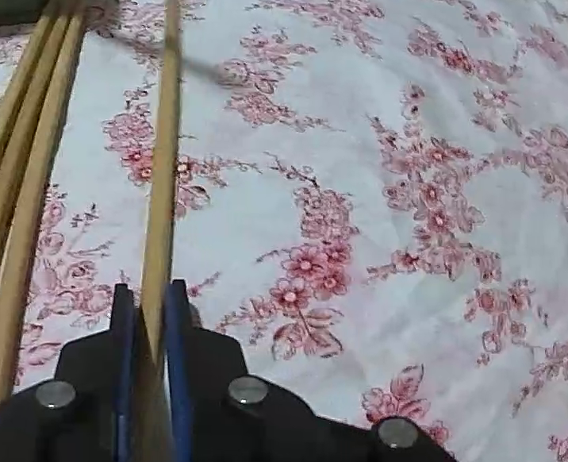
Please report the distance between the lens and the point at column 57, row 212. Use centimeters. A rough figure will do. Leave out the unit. 14
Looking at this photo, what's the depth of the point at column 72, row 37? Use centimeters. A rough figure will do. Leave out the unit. 19
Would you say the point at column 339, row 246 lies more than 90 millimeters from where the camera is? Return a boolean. true
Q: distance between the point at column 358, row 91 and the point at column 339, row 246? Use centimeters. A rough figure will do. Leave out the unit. 8
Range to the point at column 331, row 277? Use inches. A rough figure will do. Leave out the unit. 6
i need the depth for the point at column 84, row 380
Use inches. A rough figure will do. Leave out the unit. 3
